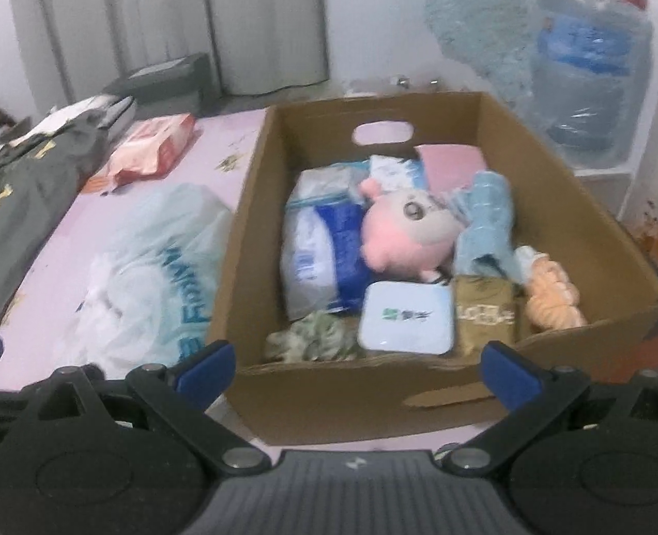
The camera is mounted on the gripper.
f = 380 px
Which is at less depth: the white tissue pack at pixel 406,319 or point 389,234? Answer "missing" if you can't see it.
white tissue pack at pixel 406,319

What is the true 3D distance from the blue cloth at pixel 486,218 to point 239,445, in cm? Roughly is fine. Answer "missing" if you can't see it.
35

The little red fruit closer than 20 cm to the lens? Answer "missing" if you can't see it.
missing

